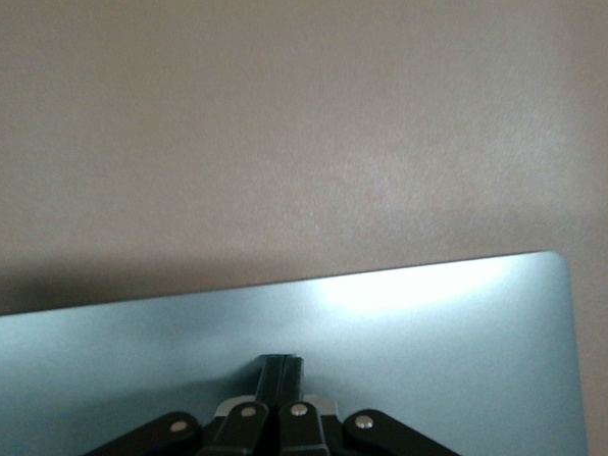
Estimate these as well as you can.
### What's the z-distance of pixel <178, 229> from the camera in inches? Tell me briefly.
The camera depth at pixel <178, 229> is 6.7 inches.

### does pixel <452, 402> sit further than 13 inches away from the lens
No

### Can you estimate how far pixel <294, 264> is from pixel <57, 56> in inches? Tell me briefly.
The straight-line distance between pixel <57, 56> and pixel <294, 264> is 5.3 inches.

### what is distance between pixel <452, 402> and pixel <485, 7>
[inches] Tell me briefly.
The distance separating pixel <452, 402> and pixel <485, 7> is roughly 7.5 inches.

